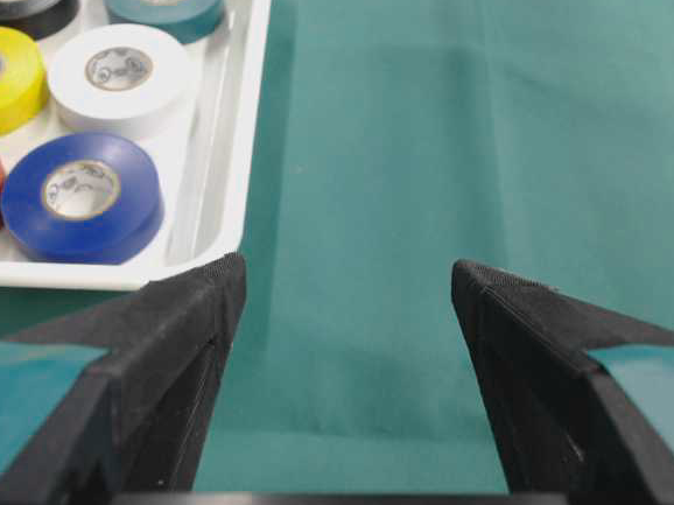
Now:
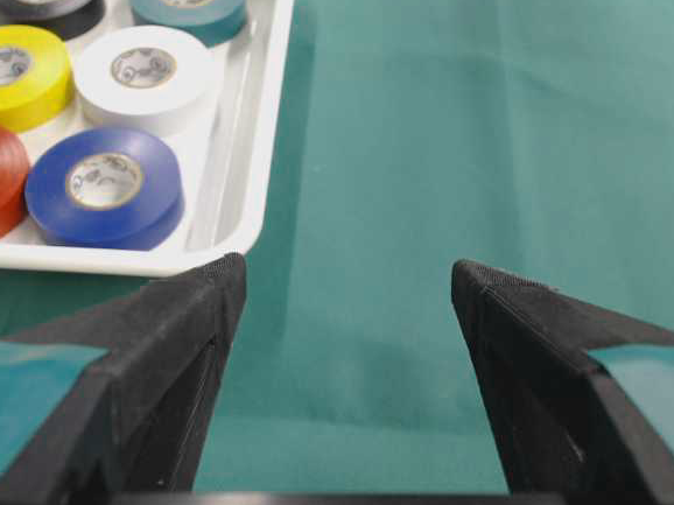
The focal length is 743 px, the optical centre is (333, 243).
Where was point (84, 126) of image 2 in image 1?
[59, 132]
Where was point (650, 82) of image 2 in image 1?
[634, 73]
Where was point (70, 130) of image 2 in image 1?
[45, 136]
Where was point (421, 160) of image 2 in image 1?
[404, 159]
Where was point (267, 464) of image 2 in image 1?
[253, 479]
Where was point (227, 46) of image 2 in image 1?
[205, 42]
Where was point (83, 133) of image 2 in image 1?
[58, 139]
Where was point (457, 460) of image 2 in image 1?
[444, 469]
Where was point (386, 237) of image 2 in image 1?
[370, 240]
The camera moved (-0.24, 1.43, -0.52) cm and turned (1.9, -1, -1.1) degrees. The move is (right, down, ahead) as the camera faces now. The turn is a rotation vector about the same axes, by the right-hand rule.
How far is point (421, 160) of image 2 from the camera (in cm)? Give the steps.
Match in image 1: (404, 159)
Lens distortion: small
Corrected for the turn = (404, 159) rotated by (-1.9, 1, 1.1) degrees = (418, 185)
Parallax in y = 185 − 160 = 25 px
Pixels from centre = 185 − 243 = -58 px
Depth = (focal length × move down − pixels from centre × move ahead) / parallax = (743 × 1.43 − (-58) × (-0.52)) / 25 = (1062.49 − 30.16) / 25 = 1032.33 / 25 = 41.3 cm
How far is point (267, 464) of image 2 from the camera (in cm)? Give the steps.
Match in image 1: (253, 479)
Lens distortion: small
Corrected for the turn = (253, 479) rotated by (-1.9, 1, 1.1) degrees = (260, 504)
Parallax in y = 504 − 464 = 40 px
Pixels from centre = 504 − 243 = 261 px
Depth = (focal length × move down − pixels from centre × move ahead) / parallax = (743 × 1.43 − 261 × (-0.52)) / 40 = (1062.49 − (-135.72)) / 40 = 1198.21 / 40 = 30.0 cm
